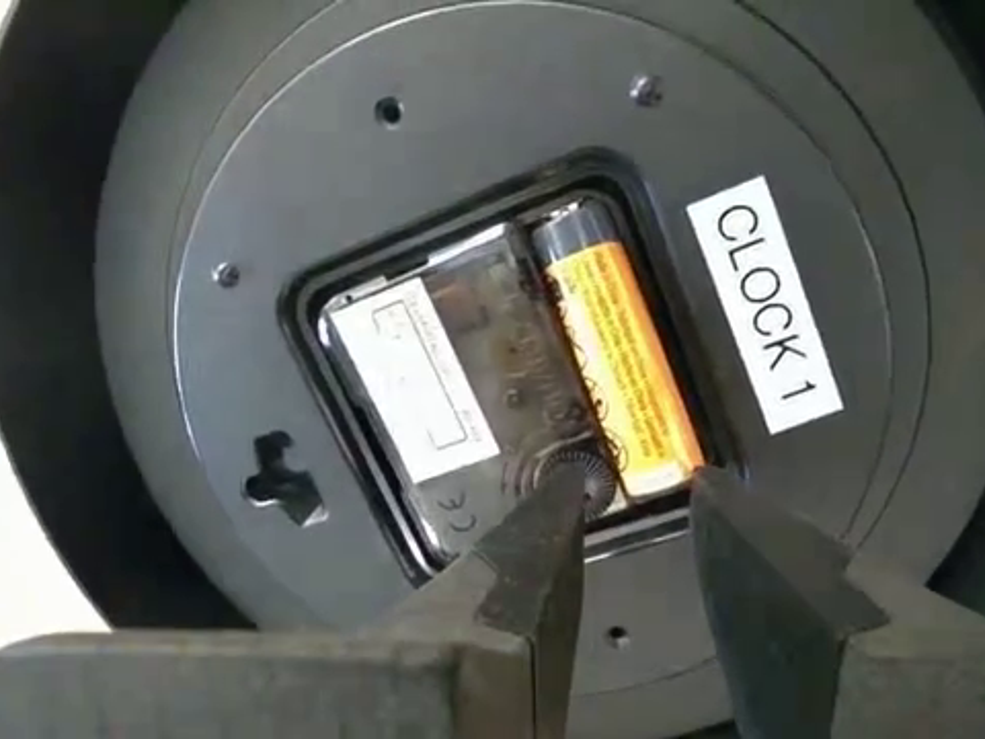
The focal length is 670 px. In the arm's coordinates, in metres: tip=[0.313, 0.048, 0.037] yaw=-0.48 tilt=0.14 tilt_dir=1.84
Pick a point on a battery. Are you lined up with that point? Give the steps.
Battery: at (616, 370)
Going straight down, the gripper lands at: (634, 490)
Offset right in the picture ≈ -0.004 m
Offset up in the picture ≈ 0.021 m
Picture right, in the arm's axes = (cos(yaw), sin(yaw)) = (cos(-0.48), sin(-0.48)) = (0.887, -0.462)
Picture up, in the arm's axes = (-sin(yaw), cos(yaw)) = (0.462, 0.887)
Move = offset right × picture right + offset up × picture up = -0.004 × (0.887, -0.462) + 0.021 × (0.462, 0.887) = (0.006, 0.020) m
Target = tip + move = (0.313, 0.048) + (0.006, 0.020) = (0.319, 0.068) m
Length of the move = √(0.006² + 0.020²) = 0.021 m
Lined up (within 0.02 m)? 0.021 ≥ 0.02, so no
